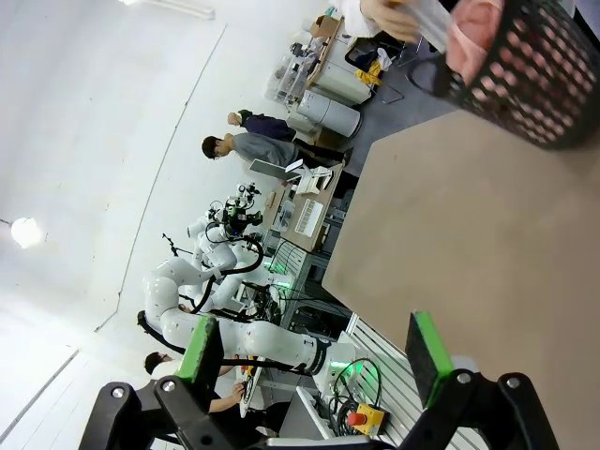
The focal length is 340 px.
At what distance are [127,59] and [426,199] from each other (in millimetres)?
4210

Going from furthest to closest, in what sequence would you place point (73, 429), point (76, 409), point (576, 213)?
point (76, 409) → point (73, 429) → point (576, 213)

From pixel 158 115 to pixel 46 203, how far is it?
184.9 cm

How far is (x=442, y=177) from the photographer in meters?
0.76

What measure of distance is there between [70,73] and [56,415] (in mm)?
3883

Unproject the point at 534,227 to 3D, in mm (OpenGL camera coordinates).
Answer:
(372, 5, -453)

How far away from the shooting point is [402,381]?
0.83 meters

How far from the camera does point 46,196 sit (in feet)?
11.19

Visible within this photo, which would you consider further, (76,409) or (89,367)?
(89,367)

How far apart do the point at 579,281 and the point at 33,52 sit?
210.54 inches

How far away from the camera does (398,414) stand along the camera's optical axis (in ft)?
2.56

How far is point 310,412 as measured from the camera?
1.12 meters

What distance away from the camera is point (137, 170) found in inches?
146.92

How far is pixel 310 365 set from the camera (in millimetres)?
1056

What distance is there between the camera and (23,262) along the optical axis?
3.39 m

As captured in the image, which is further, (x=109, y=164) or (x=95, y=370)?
(x=109, y=164)

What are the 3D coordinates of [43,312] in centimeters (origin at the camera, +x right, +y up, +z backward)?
(-343.8, -109.3, -349.6)

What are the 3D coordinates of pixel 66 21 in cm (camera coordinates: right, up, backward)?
(-315.2, 280.2, -309.7)

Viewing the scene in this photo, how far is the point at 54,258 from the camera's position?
3.53 meters

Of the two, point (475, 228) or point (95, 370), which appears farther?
point (95, 370)

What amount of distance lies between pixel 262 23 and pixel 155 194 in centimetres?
260.9

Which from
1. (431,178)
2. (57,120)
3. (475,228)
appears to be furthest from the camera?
(57,120)

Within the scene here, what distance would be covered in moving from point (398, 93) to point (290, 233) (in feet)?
6.93
